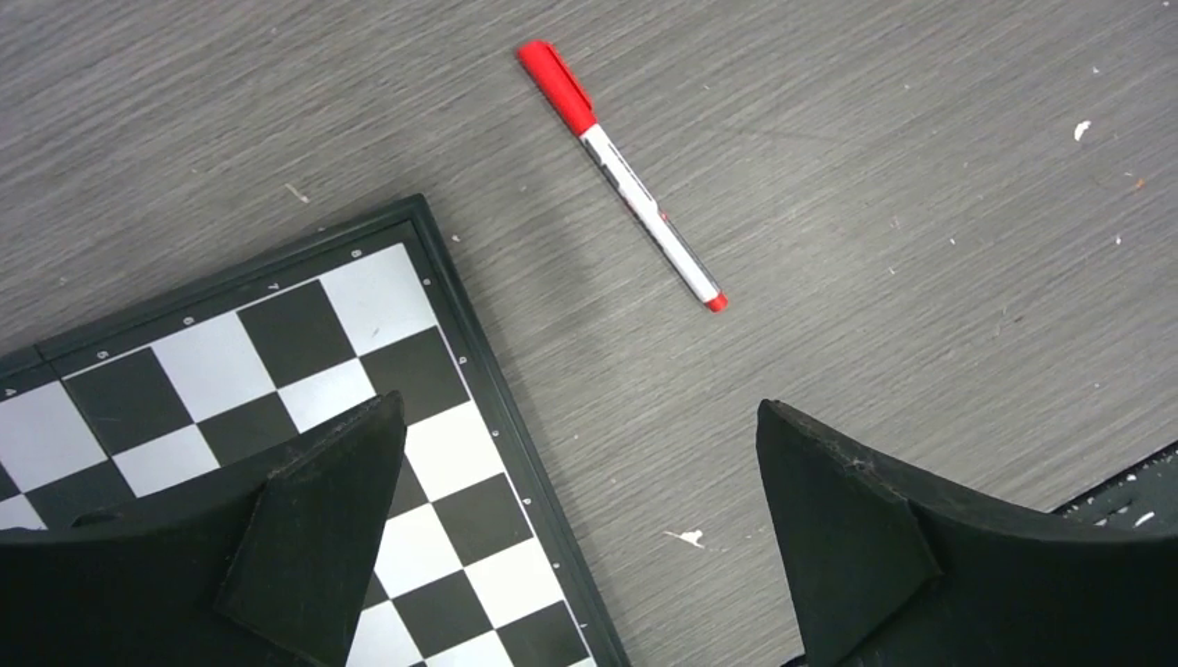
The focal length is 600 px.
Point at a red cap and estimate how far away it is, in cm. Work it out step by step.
Pixel: (542, 61)
Endpoints: (529, 43), (590, 127)
Apparent size = √((590 - 529)² + (127 - 43)²) = 104 px
Real size ≈ 4.1 cm
Depth = focal length · real size / apparent size = 600 · 4.1 / 104 = 23.7 cm
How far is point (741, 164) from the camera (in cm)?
27.4
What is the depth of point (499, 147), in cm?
25.8
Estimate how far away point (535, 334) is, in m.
0.276
